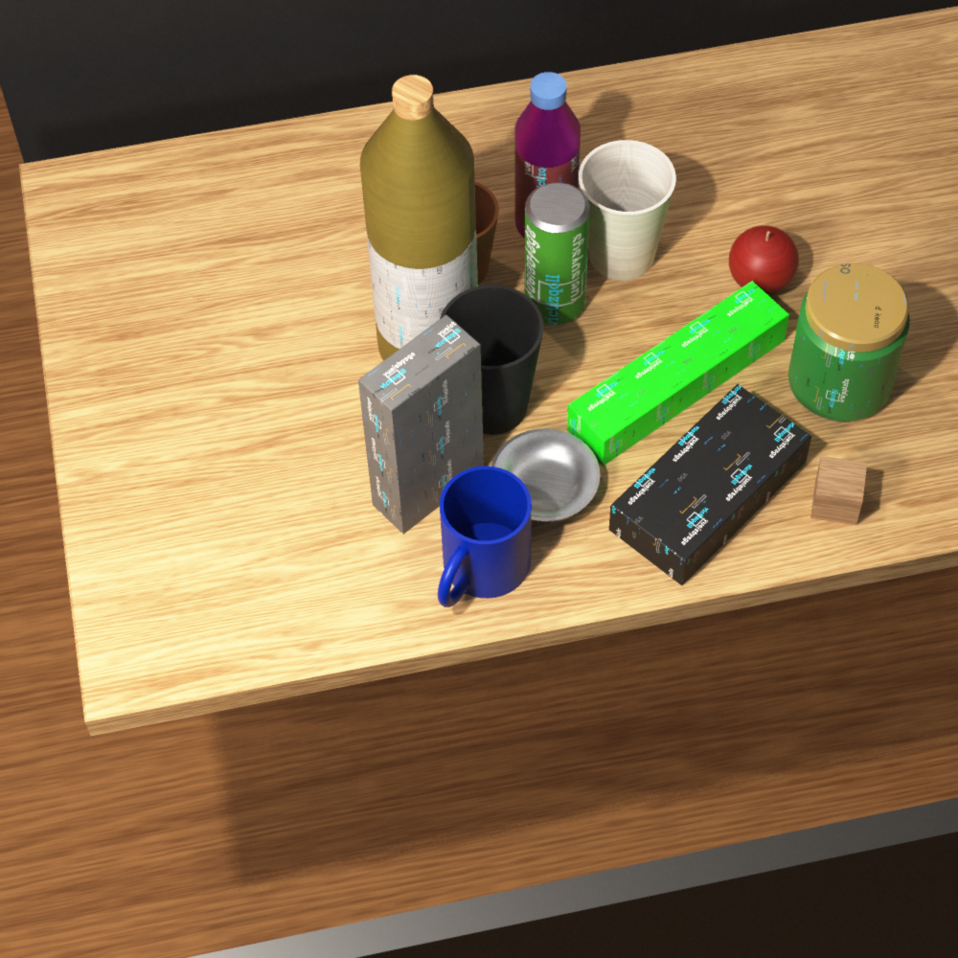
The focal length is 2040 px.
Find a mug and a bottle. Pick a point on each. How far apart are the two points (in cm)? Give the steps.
Mug: pixel (484, 518), depth ≈ 165.1 cm
Bottle: pixel (545, 142), depth ≈ 170.6 cm
Gap across the image ≈ 31.9 cm
Depth gap = 170.6 − 165.1 = 5.5 cm
Straight-line distance = √(gap across the image² + depth gap²) = √(31.9² + 5.5²) = 32.4 cm
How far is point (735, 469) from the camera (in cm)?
163.7
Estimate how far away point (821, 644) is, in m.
2.590
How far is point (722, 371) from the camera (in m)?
1.713
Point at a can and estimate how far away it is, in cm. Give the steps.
Pixel: (557, 251)
Edge pixels: (525, 254), (587, 254)
Size in the image = 587 − 525 = 62 px
Real size ≈ 5.2 cm
Depth = focal length × real size ÷ size in the image = 2040 × 5.2 ÷ 62 = 171.1 cm
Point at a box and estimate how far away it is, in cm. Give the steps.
Pixel: (677, 373)
Edge pixels: (581, 438), (776, 303)
Size in the image = √((776 − 581)² + (438 − 303)²) = 237 px
Real size ≈ 20.8 cm
Depth = focal length × real size ÷ size in the image = 2040 × 20.8 ÷ 237 = 179.0 cm
